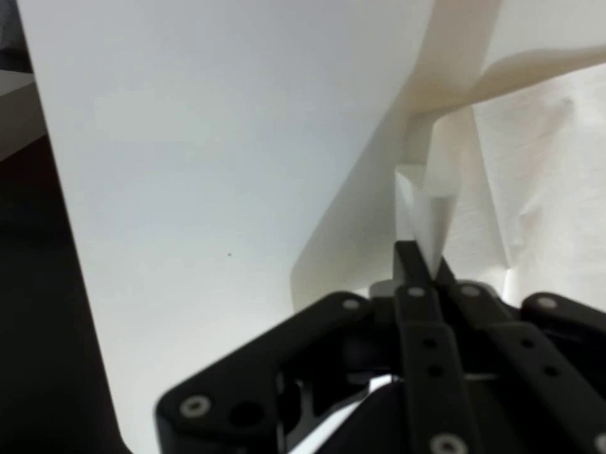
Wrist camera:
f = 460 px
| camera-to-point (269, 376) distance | 95 millimetres |
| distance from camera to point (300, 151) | 176 millimetres |
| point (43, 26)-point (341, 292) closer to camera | Point (341, 292) |
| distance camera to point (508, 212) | 185 millimetres |
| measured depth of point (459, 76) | 158 millimetres |
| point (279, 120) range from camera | 170 millimetres |
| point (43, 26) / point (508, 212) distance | 182 millimetres |
